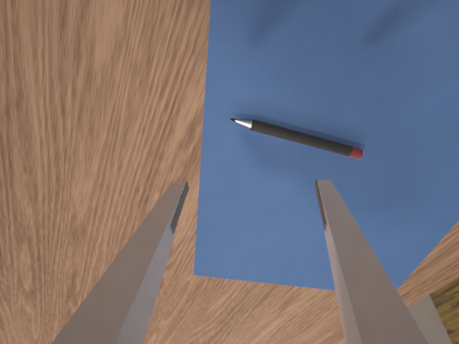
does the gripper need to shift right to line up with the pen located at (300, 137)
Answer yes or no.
Yes.
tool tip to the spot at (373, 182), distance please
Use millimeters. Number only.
177
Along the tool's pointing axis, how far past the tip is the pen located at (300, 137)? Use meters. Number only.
0.090
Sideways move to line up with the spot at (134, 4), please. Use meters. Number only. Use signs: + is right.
-0.082
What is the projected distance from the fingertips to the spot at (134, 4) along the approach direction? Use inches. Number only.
3.9
